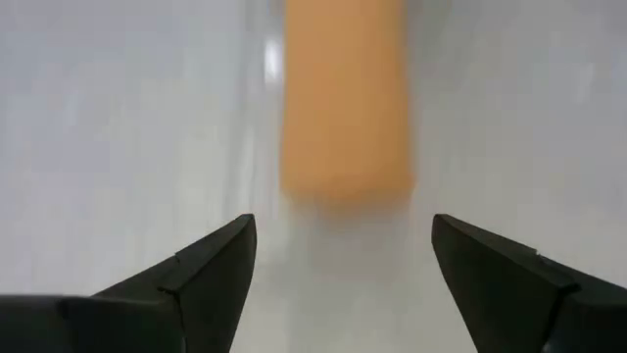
What's the depth to the point at (602, 145) (meters)? Return JSON.
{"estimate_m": 0.221}
Distance of the point at (117, 236) from the lens (meters)? Return JSON.
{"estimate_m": 0.207}
Compute the depth of the point at (38, 19) in camera coordinates. Give it in meters. Return JSON.
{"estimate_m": 0.234}
i need the depth for the point at (61, 50)
Give it in meters. Return JSON.
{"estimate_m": 0.229}
closer one? the point at (487, 243) / the point at (62, 25)
Return JSON.
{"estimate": "point at (487, 243)"}
The point at (602, 145) is how far from the point at (117, 236) (meters)? Return JSON.
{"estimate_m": 0.338}
Along the viewing direction, how far away is the point at (236, 40) (meters)? Return JSON.
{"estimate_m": 0.233}
